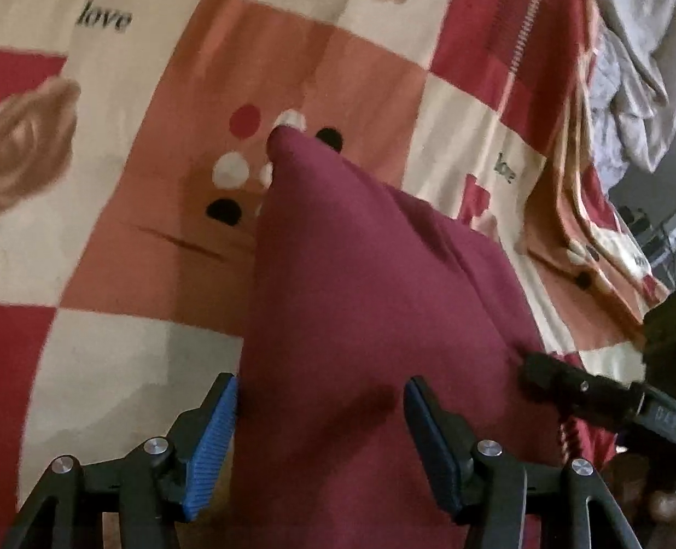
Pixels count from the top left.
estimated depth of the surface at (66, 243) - 6.2 in.
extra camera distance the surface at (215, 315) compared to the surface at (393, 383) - 1.8 in.
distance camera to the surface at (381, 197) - 8.3 in.
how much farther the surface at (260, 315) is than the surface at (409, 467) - 1.2 in.
